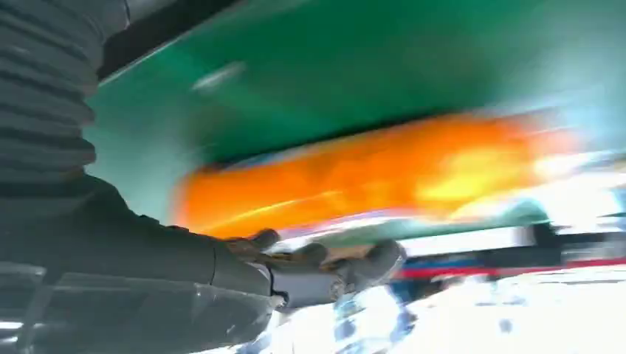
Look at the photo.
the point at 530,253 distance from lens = 909 mm
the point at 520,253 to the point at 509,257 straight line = 31 mm
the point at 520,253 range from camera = 924 mm
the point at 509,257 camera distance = 938 mm
